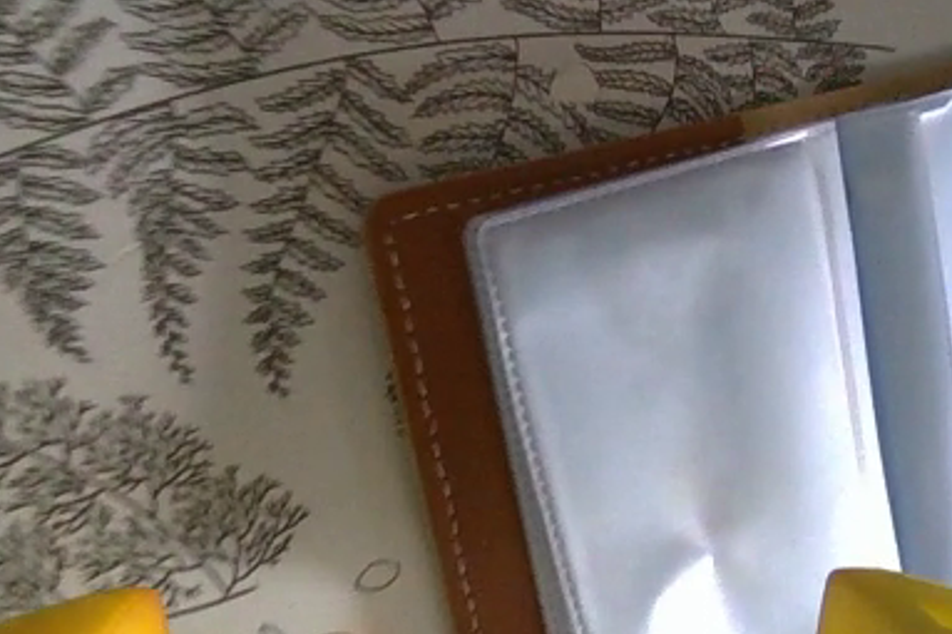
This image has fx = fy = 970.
How much left-right adjustment before the fingers are lined up with the card holder @ 421,222?
For the card holder @ 421,222: 0.4 inches to the left.
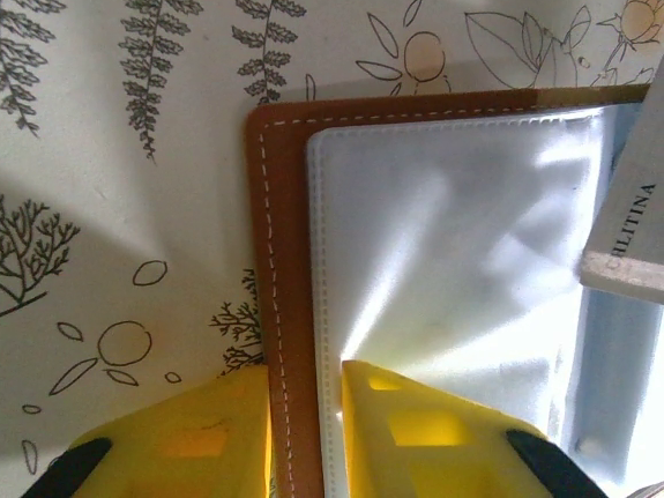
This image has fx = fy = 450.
How much left-right adjustment before the fingers are lined up with the card holder @ 280,128?
For the card holder @ 280,128: 0.2 inches to the left.
